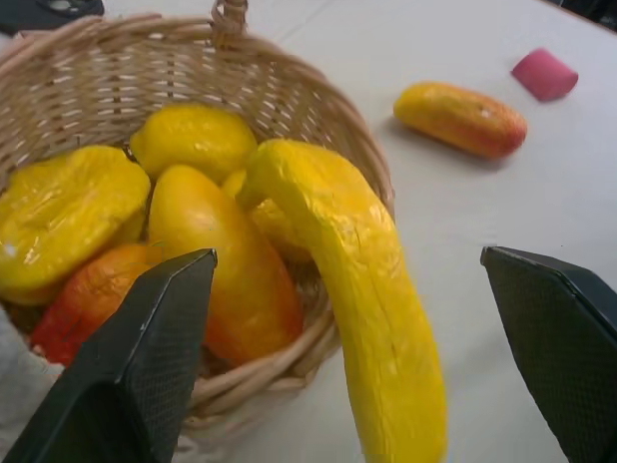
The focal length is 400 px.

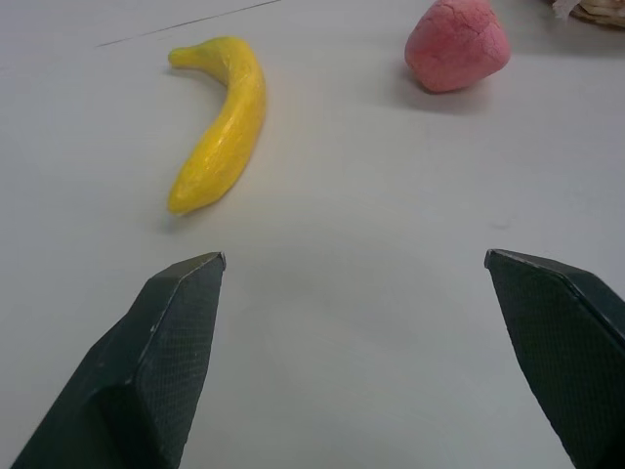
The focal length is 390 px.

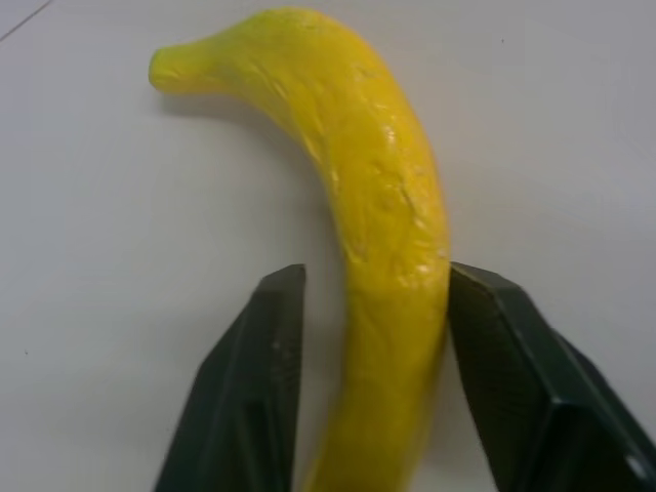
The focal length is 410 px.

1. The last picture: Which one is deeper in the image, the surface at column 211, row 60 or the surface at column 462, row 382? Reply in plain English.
Comparing the surface at column 211, row 60 and the surface at column 462, row 382, the more distant object is the surface at column 211, row 60.
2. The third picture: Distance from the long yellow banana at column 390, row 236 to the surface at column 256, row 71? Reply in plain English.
The 3D distance between the surface at column 256, row 71 and the long yellow banana at column 390, row 236 comes to 5.4 centimeters.
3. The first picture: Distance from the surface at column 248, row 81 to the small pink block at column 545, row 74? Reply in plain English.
Measured in 3D, the distance from the small pink block at column 545, row 74 to the surface at column 248, row 81 is 35.9 centimeters.
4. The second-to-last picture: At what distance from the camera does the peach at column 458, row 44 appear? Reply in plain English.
The camera is separated from the peach at column 458, row 44 by 22.9 centimeters.
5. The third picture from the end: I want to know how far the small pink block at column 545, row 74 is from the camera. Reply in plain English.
From where the picture was taken, the small pink block at column 545, row 74 is about 43.2 centimeters away.
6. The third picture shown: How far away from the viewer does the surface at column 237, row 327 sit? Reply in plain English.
The distance between the lens and the surface at column 237, row 327 is 7.0 centimeters.
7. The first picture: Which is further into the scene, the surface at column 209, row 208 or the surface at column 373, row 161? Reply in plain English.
Of the pair the surface at column 209, row 208 and the surface at column 373, row 161, the one farther out is the surface at column 373, row 161.
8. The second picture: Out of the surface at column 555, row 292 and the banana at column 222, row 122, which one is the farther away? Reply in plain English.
Of the surface at column 555, row 292 and the banana at column 222, row 122, the more distant from the viewpoint is the banana at column 222, row 122.
